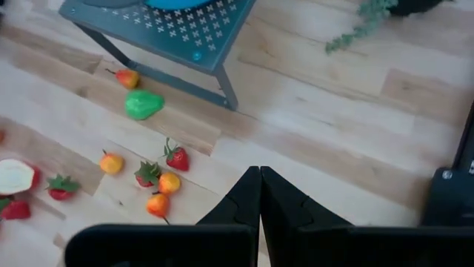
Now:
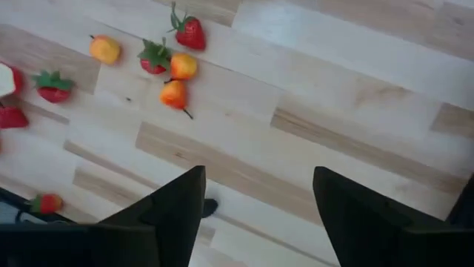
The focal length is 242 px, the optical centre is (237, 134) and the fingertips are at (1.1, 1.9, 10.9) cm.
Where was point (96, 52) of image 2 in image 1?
[104, 166]
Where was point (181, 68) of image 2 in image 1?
[166, 186]
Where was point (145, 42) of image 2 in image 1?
[142, 163]
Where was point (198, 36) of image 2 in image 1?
[183, 162]
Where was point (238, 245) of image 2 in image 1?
out of view
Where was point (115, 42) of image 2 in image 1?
[120, 158]
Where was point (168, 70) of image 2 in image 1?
[156, 185]
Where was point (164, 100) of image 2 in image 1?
[148, 209]
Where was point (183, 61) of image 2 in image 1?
[168, 180]
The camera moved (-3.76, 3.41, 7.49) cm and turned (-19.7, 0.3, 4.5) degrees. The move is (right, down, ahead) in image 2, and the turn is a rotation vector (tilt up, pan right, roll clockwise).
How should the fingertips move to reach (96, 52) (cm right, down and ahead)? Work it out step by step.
Same point in image 1: (104, 166)
Lens distortion: small
With the camera's turn undone = (104, 166) rotated by (19.7, -0.3, -4.5) degrees = (101, 93)
Disparity in y = 93 - 52 = 41 px
Pixels from centre = 93 - 134 = -41 px
Depth = (focal length * move down - pixels from centre * move ahead) / disparity = (242 * 3.41 - (-41) * 7.49) / 41 = (825.22 - (-307.09)) / 41 = 1132.31 / 41 = 27.6 cm
Right of the camera ≈ -16.3 cm
Down from the camera ≈ -9.4 cm
From the fingertips = (right, down, depth) - fingertips = (-16.3, -9.4, 27.6) - (1.1, 1.9, 10.9) = (-17.4, -11.3, 16.7) cm
Between the fingers? no
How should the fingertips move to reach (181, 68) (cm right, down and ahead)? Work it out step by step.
Same point in image 1: (166, 186)
Lens distortion: small
With the camera's turn undone = (166, 186) rotated by (19.7, -0.3, -4.5) degrees = (167, 107)
Disparity in y = 107 - 68 = 39 px
Pixels from centre = 107 - 134 = -27 px
Depth = (focal length * move down - pixels from centre * move ahead) / disparity = (242 * 3.41 - (-27) * 7.49) / 39 = (825.22 - (-202.23)) / 39 = 1027.45 / 39 = 26.3 cm
Right of the camera = (x - centre x) * depth / focal length = (181 - 237) * 26.3 / 242 = -6.1 cm
Down from the camera = (y - centre y) * depth / focal length = (68 - 134) * 26.3 / 242 = -7.2 cm
From the fingertips = (right, down, depth) - fingertips = (-6.1, -7.2, 26.3) - (1.1, 1.9, 10.9) = (-7.2, -9.1, 15.4) cm
Between the fingers? no
